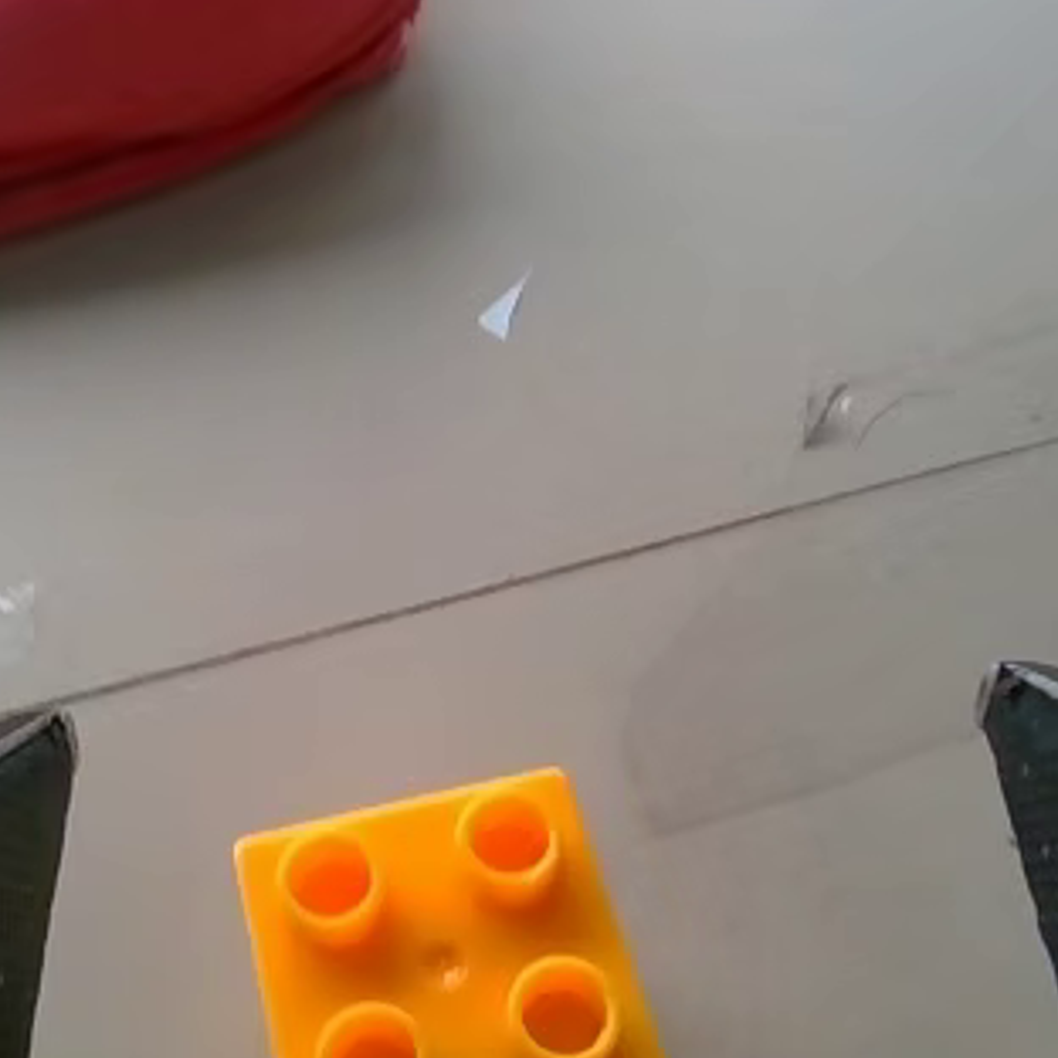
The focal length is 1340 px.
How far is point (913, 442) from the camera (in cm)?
20.9
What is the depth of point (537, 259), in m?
0.231
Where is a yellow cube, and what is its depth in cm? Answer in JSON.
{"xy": [445, 1005], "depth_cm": 11.8}
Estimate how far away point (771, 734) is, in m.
0.180
